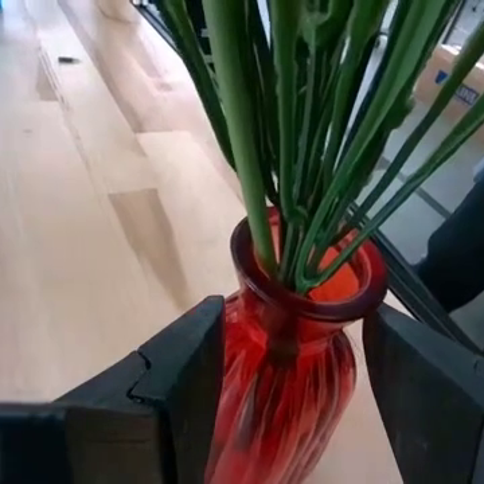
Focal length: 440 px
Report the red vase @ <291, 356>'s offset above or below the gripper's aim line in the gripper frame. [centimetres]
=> Around 0.6 cm down, I think.
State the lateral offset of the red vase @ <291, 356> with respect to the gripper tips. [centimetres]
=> It comes to 0.3 cm left.
